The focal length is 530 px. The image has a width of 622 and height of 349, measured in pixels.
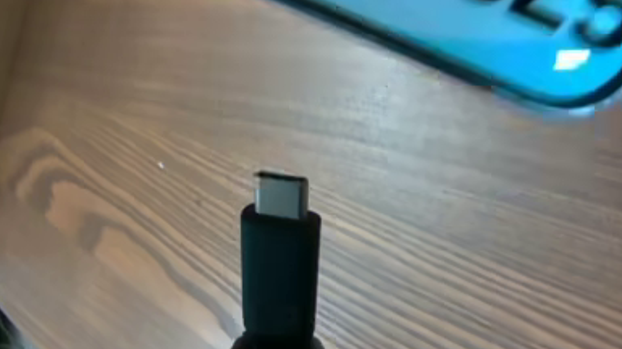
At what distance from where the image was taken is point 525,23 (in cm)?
7.6

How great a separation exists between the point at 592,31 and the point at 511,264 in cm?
23.8

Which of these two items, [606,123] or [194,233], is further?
[194,233]

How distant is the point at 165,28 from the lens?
0.511m

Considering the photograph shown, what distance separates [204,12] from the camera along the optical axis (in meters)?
0.477

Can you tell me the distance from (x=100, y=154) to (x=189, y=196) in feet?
0.526

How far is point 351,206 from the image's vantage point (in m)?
0.357

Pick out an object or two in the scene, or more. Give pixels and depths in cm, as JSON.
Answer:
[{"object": "charger connector", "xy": [283, 259], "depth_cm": 8.4}]

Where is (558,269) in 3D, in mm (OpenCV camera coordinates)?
(127, 49, 278)

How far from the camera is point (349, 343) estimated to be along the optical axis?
34.6 centimetres

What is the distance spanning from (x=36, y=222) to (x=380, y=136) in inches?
18.96

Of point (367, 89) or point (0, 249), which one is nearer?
point (367, 89)

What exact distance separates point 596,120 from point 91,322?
48.5cm

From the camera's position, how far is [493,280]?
0.297 meters

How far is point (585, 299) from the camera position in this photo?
26.9 centimetres

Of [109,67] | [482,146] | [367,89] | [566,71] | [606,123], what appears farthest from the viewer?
[109,67]

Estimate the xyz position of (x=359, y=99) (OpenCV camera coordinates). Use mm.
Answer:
(33, -52, 364)

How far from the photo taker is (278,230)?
8.3 cm
